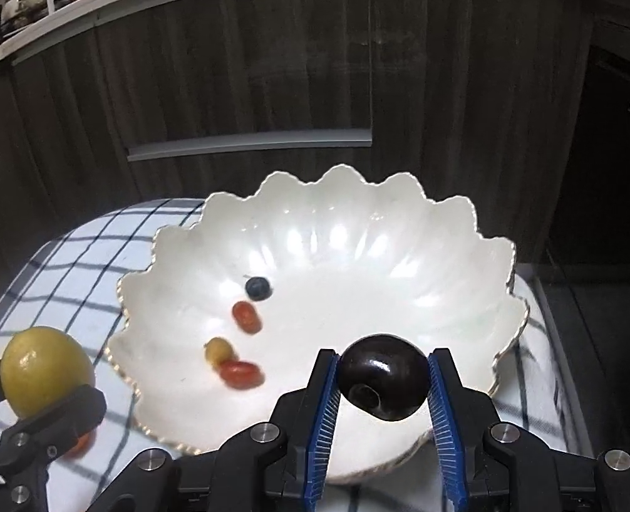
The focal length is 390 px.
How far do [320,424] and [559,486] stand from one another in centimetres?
5.6

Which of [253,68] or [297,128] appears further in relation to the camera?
[297,128]

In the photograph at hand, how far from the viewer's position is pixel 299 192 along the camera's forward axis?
14.33 inches

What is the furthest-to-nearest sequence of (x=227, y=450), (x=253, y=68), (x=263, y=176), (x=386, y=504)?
(x=263, y=176), (x=253, y=68), (x=386, y=504), (x=227, y=450)

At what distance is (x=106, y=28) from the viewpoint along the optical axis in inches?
25.27

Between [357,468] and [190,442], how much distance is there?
0.09m

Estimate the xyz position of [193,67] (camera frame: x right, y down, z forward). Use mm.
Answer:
(-258, -372, 690)

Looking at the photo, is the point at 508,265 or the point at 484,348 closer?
the point at 484,348

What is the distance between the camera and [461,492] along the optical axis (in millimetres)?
63

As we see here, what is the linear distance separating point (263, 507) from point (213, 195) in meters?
0.31

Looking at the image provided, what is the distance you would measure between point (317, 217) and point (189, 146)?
572mm

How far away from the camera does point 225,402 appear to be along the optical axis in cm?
25.0

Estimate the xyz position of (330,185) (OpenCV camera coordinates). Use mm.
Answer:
(14, -66, 359)

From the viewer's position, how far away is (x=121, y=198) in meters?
0.94

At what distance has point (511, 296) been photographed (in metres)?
0.22

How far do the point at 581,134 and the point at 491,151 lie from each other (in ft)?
0.63

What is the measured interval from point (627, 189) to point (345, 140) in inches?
20.71

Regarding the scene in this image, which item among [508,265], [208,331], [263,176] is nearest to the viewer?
[508,265]

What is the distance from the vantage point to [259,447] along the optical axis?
76mm

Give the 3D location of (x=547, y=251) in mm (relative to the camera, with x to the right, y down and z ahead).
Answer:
(530, -10, 775)

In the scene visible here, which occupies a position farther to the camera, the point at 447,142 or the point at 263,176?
the point at 263,176

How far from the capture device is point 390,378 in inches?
4.12

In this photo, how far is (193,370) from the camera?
0.27 m
